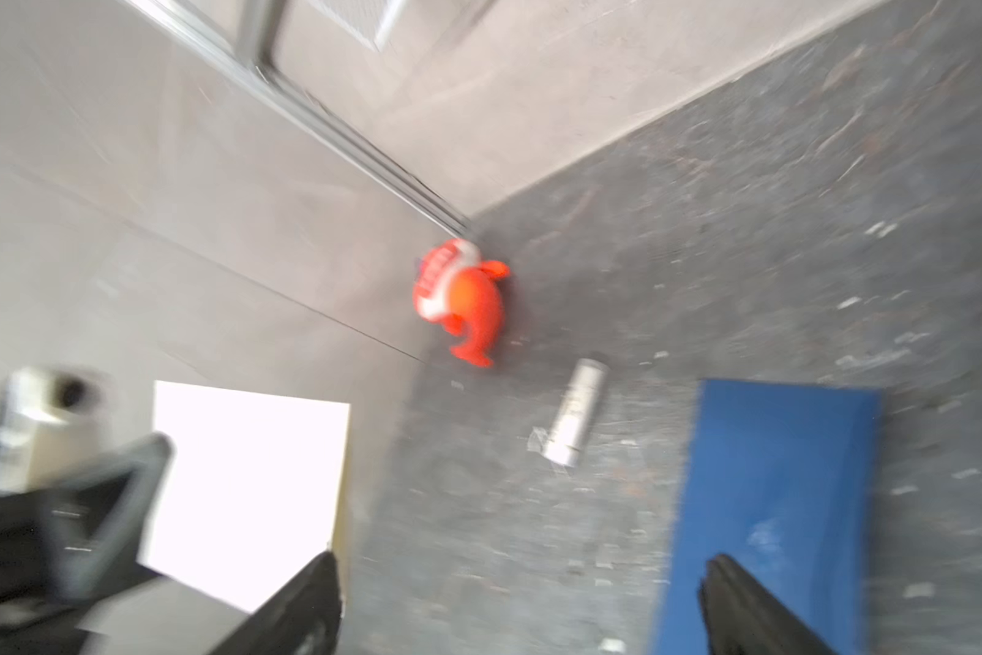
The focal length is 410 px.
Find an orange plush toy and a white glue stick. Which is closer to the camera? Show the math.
Orange plush toy: pixel (457, 296), depth ≈ 58.0 cm
White glue stick: pixel (579, 403), depth ≈ 39.4 cm
Comparison: 39.4 < 58.0
Answer: white glue stick
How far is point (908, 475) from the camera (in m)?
0.227
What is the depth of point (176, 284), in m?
0.603
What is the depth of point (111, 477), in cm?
23.2
